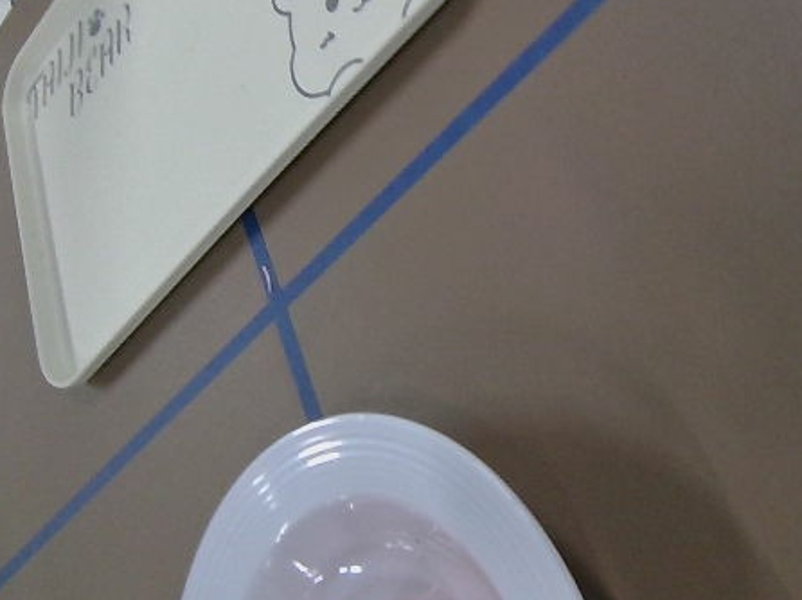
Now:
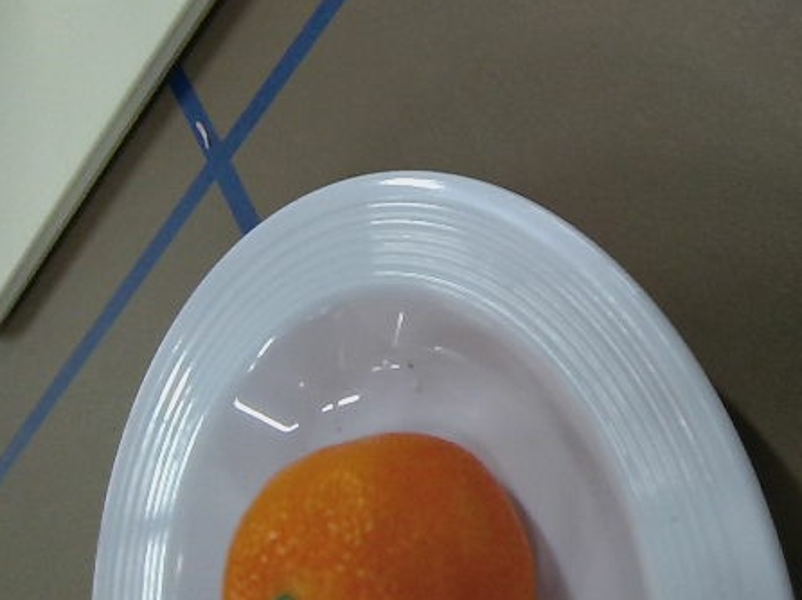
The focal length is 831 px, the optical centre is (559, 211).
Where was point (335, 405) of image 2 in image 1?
[349, 569]
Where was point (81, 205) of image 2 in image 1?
[165, 297]
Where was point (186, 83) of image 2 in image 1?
[256, 226]
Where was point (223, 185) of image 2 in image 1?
[280, 328]
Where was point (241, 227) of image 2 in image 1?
[292, 371]
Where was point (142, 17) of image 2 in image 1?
[224, 154]
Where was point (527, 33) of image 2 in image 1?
[520, 297]
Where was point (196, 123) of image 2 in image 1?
[263, 266]
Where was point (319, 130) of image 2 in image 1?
[358, 311]
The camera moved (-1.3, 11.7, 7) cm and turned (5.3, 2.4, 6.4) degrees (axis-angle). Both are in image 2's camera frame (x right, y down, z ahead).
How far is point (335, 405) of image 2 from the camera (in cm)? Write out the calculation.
Match in image 1: (349, 569)
Lens distortion: small
With the camera's turn undone = (349, 569) rotated by (-5.3, -2.4, -6.4) degrees = (349, 694)
Parallax in y = 694 − 405 = 289 px
Pixels from centre = 694 − 211 = 483 px
Depth = (focal length × move down − pixels from centre × move ahead) ÷ parallax = (831 × 11.7 − 483 × 7) ÷ 289 = (9722.7 − 3381) ÷ 289 = 6341.7 ÷ 289 = 21.9 cm
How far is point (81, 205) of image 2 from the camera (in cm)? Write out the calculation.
Match in image 1: (165, 297)
Lens distortion: small
With the camera's turn undone = (165, 297) rotated by (-5.3, -2.4, -6.4) degrees = (131, 426)
Parallax in y = 426 − 205 = 221 px
Pixels from centre = 426 − 211 = 215 px
Depth = (focal length × move down − pixels from centre × move ahead) ÷ parallax = (831 × 11.7 − 215 × 7) ÷ 221 = (9722.7 − 1505) ÷ 221 = 8217.7 ÷ 221 = 37.2 cm
